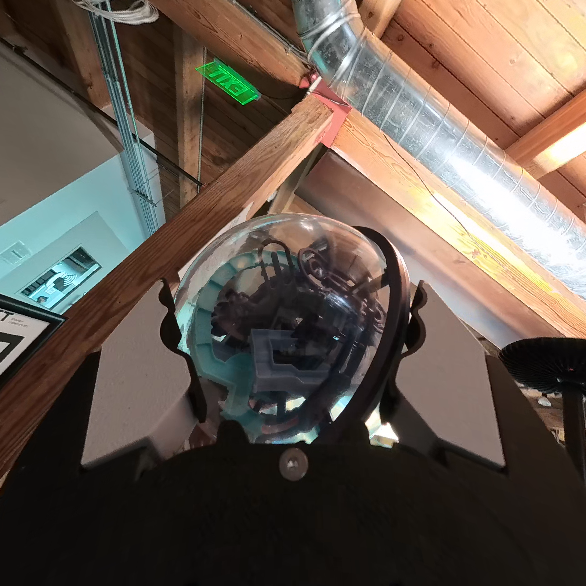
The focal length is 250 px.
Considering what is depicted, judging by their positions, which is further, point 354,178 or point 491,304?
point 491,304

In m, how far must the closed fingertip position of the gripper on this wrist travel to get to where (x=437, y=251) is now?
2.08

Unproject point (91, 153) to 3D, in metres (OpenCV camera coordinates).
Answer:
(-2.239, -1.553, 2.735)

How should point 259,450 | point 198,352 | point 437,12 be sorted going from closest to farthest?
point 259,450 → point 198,352 → point 437,12

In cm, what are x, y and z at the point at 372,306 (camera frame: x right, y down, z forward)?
(3.9, 0.7, 11.9)

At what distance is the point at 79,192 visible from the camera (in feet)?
8.89

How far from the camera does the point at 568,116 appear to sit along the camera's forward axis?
1.35 metres

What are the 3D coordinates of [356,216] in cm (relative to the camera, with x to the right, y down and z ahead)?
(46.4, -56.3, 180.2)

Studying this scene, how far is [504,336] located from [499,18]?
2.17m

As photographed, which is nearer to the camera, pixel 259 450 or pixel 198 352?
pixel 259 450

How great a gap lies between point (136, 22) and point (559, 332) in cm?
366.0

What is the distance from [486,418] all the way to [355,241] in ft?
0.32

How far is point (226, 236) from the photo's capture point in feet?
0.49

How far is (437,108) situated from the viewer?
1.14 meters

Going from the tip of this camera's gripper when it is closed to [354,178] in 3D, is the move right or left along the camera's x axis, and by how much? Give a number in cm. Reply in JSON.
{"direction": "right", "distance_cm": 42.6}

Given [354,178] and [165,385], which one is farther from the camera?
[354,178]

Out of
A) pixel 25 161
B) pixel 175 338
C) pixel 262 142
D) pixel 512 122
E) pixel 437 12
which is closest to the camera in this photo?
pixel 175 338

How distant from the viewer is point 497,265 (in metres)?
1.77

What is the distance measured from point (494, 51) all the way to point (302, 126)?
119.8 centimetres

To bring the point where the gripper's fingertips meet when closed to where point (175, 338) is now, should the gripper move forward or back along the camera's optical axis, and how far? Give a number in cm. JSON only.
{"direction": "back", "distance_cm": 5.4}

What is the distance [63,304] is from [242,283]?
15.192 feet

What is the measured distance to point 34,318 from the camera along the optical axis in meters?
0.54

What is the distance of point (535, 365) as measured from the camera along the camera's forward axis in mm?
930

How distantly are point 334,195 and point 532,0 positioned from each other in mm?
1292

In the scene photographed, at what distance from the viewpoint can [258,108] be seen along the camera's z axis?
227.5 cm

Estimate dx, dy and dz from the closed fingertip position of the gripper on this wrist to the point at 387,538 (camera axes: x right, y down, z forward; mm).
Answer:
(16, 55, -112)

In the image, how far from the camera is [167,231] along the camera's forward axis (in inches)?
34.15
